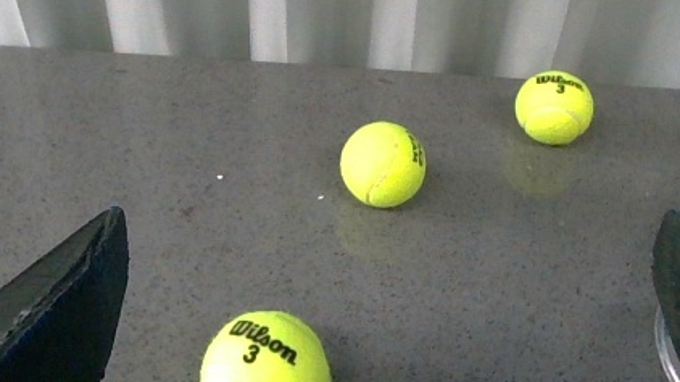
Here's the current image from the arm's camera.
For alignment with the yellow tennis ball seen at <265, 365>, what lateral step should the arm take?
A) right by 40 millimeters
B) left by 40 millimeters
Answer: B)
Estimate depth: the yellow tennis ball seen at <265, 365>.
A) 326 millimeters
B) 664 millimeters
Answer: A)
